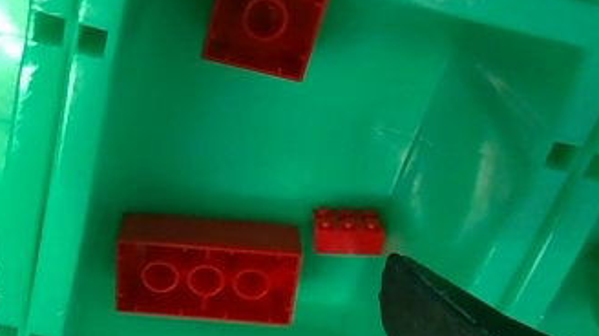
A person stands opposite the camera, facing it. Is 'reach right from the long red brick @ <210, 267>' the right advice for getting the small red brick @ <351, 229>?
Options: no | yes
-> no
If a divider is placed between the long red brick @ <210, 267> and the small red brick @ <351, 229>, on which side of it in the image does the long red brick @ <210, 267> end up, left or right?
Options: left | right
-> left
